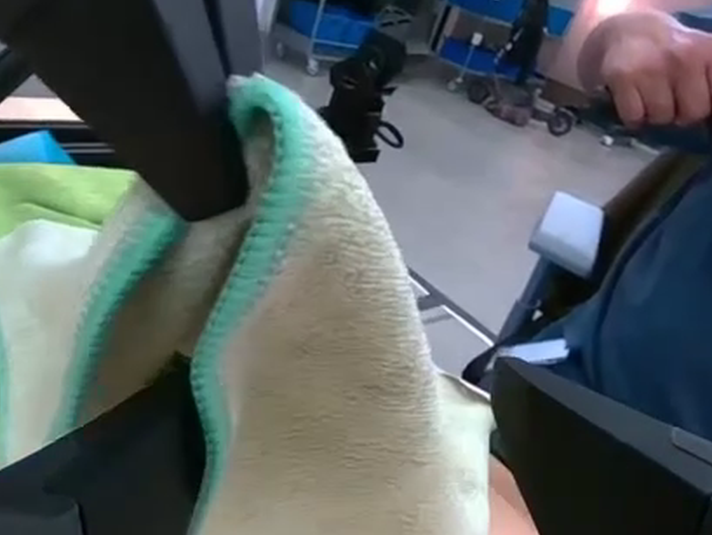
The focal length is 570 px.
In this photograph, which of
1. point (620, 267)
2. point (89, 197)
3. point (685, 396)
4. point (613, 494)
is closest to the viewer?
point (613, 494)

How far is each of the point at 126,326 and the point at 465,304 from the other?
2265 mm

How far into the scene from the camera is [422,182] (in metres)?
3.379

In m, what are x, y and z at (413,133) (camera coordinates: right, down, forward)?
(0.402, -0.972, 4.198)

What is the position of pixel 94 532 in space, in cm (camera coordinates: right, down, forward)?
(-2.8, 2.8, 5.6)

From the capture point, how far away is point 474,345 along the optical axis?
207.7cm

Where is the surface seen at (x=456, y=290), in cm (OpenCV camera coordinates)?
(40.8, 9.5, 238.5)

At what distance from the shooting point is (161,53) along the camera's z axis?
2.79 inches

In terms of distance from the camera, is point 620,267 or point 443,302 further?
point 443,302

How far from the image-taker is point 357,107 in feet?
2.211

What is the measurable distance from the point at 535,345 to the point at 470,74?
4.801 metres

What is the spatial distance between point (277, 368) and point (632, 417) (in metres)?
0.055

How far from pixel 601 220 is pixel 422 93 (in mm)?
4366

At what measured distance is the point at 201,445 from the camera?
0.093 metres

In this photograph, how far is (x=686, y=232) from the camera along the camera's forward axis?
2.081 ft

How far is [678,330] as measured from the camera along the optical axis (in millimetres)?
621

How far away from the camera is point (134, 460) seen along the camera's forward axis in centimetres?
6.7

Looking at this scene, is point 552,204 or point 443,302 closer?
point 552,204

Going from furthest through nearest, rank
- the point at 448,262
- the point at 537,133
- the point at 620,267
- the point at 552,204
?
the point at 537,133 → the point at 448,262 → the point at 552,204 → the point at 620,267

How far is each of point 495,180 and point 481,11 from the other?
6.869 feet

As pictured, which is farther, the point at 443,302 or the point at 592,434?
the point at 443,302

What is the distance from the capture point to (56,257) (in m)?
0.301
